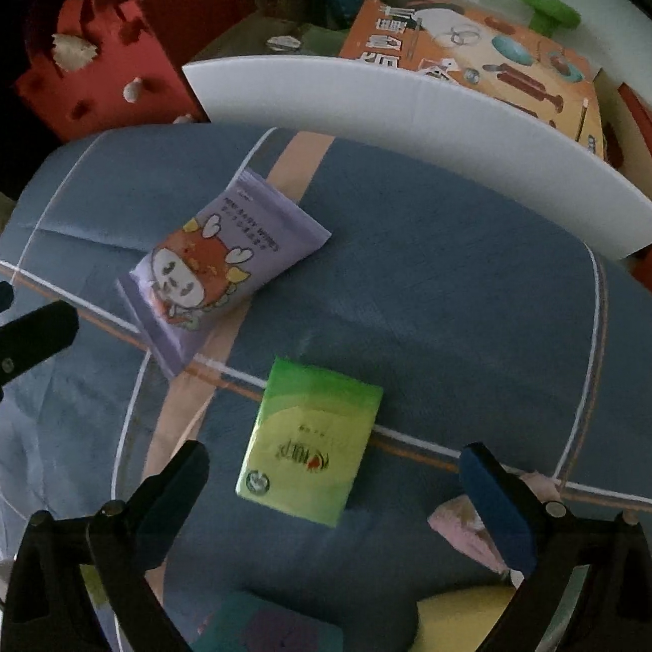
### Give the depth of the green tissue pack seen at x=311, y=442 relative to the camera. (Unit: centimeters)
That's 11.6 cm.

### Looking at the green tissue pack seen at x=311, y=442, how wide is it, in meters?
My estimate is 0.045 m.

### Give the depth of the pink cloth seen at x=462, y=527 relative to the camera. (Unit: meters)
It's 0.109 m away.

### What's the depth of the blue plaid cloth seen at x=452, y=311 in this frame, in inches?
The blue plaid cloth seen at x=452, y=311 sits about 5.7 in away.

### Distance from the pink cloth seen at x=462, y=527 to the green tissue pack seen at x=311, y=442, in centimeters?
They're about 7.6 cm apart.

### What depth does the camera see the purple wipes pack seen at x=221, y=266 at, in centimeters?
I'd estimate 12.8 cm.

